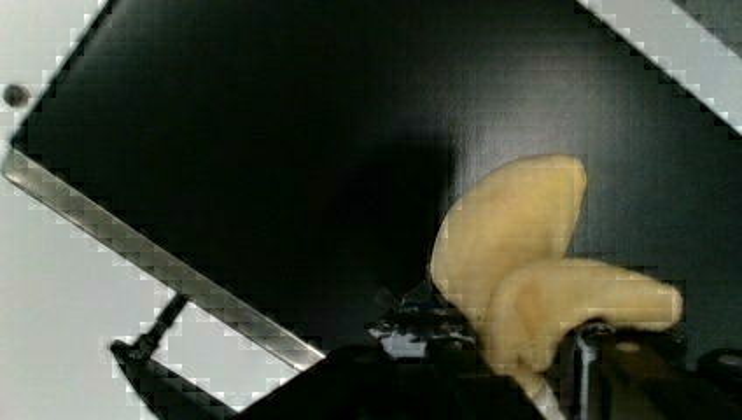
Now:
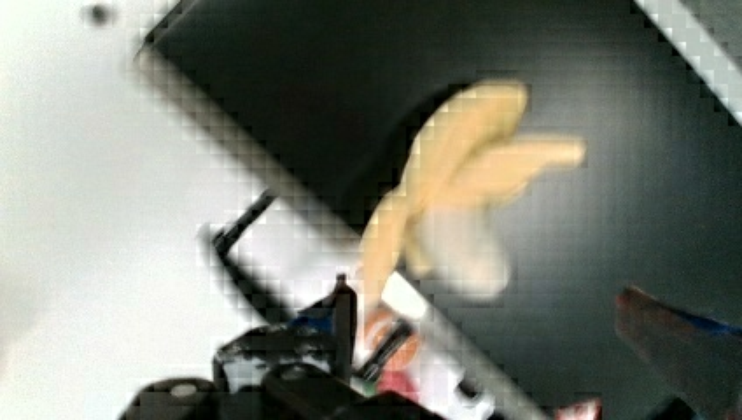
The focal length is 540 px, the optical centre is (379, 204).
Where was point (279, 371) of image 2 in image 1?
on the gripper
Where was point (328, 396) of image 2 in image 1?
on the gripper
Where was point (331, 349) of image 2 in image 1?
on the gripper
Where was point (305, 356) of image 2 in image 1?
on the gripper
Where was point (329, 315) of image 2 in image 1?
on the gripper
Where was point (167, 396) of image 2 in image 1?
on the gripper
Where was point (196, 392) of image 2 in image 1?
on the gripper
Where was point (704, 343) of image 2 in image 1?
on the gripper
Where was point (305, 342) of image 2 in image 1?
on the gripper
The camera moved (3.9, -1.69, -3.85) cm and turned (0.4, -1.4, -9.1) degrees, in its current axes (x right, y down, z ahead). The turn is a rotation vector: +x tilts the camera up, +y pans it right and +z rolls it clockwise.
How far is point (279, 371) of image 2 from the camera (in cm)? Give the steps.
Match in image 1: it moves with the camera, so can't triangulate
Depth by eye ≈ 10.1 cm
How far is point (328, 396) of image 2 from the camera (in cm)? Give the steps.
Match in image 1: it moves with the camera, so can't triangulate
Depth by eye ≈ 9.3 cm
